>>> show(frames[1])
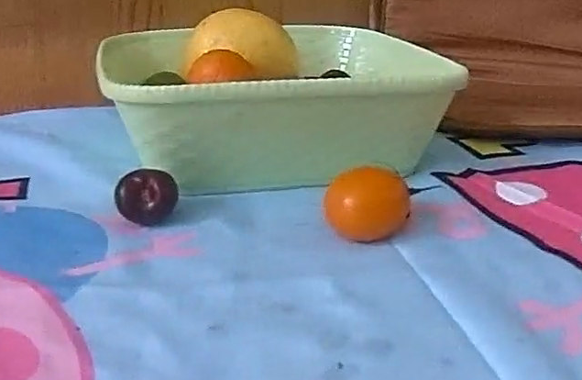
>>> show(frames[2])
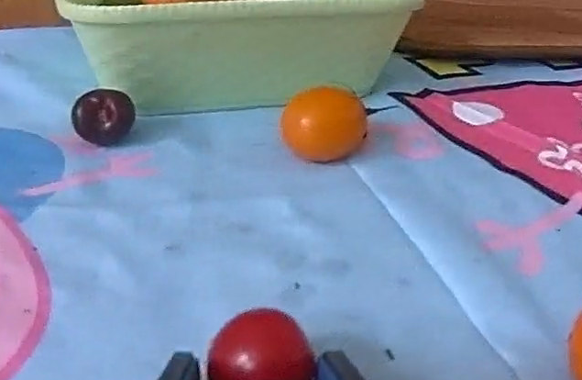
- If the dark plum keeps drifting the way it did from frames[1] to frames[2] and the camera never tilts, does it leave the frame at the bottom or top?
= top
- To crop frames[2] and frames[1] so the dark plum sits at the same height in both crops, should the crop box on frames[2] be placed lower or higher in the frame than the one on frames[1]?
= higher
